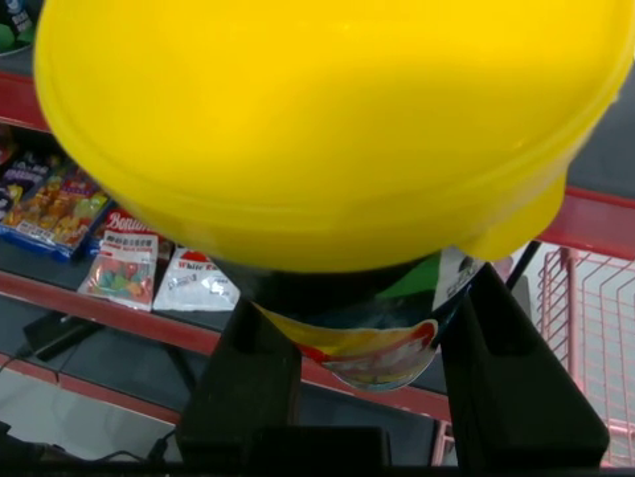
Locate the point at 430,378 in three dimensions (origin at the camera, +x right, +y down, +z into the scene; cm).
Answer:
(16.0, 19.9, 61.1)

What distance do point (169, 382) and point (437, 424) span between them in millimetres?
610

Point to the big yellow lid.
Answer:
(332, 119)

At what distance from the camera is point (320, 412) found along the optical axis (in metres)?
0.962

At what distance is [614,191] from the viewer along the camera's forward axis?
10.41 inches

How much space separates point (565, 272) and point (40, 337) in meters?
1.115

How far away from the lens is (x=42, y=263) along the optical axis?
28.80 inches

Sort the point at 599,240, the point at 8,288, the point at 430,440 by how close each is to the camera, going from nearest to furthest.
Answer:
1. the point at 599,240
2. the point at 8,288
3. the point at 430,440

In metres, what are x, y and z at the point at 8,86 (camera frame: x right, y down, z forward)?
(-0.245, -0.120, 0.349)

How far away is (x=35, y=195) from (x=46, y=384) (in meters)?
0.545

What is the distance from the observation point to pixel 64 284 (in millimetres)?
710

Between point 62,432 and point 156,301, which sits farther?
point 62,432

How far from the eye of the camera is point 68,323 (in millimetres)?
1066

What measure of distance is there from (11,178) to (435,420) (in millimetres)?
989

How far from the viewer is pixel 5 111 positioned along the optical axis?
35.9 centimetres

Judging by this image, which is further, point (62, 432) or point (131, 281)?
point (62, 432)

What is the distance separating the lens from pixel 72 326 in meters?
1.061

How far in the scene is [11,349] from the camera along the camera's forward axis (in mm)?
1047
